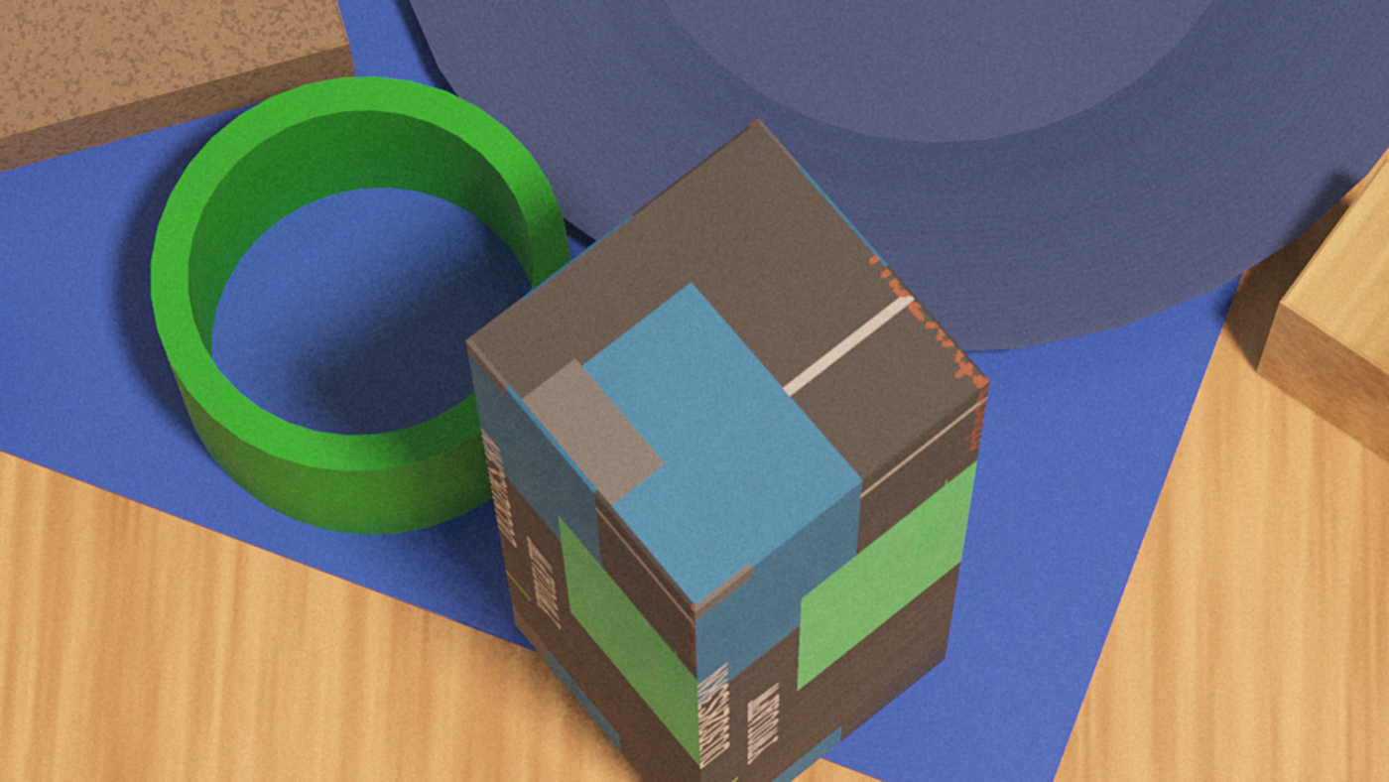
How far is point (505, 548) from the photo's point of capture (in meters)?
0.958

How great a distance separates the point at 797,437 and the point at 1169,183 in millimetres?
238

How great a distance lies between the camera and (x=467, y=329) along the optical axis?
3.421 feet

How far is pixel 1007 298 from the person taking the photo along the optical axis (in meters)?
1.029

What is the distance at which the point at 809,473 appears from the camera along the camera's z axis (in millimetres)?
826

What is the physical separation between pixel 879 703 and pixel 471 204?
5.93 inches

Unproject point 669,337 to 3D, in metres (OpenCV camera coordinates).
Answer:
(-0.005, -0.010, 0.834)

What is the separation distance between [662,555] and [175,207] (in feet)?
0.728

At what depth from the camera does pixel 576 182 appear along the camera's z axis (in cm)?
103.9

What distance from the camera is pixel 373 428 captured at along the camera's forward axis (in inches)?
40.76

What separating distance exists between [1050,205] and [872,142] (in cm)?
4.5

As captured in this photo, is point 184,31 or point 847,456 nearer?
point 847,456

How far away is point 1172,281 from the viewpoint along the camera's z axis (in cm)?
102.9

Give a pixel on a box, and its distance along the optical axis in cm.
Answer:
(730, 472), 82.6 cm

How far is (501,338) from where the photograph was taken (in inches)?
32.85

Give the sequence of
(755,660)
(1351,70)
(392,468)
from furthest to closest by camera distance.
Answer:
(1351,70) > (392,468) > (755,660)

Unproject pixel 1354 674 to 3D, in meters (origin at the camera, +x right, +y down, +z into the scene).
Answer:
(0.148, 0.063, 1.017)

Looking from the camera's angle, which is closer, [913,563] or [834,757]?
[913,563]
